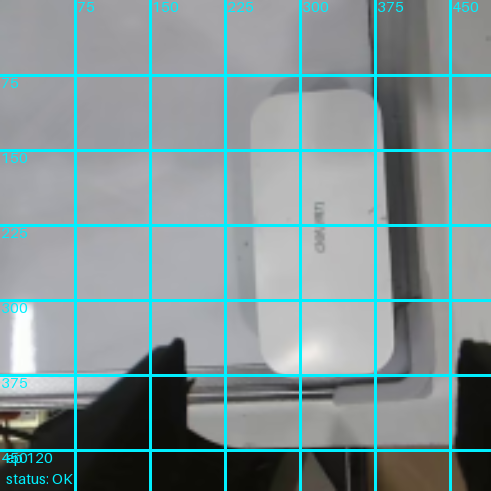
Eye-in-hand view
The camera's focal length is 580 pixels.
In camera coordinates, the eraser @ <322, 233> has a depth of 0.266 metres.
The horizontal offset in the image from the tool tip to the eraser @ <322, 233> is 0.004 metres to the right.
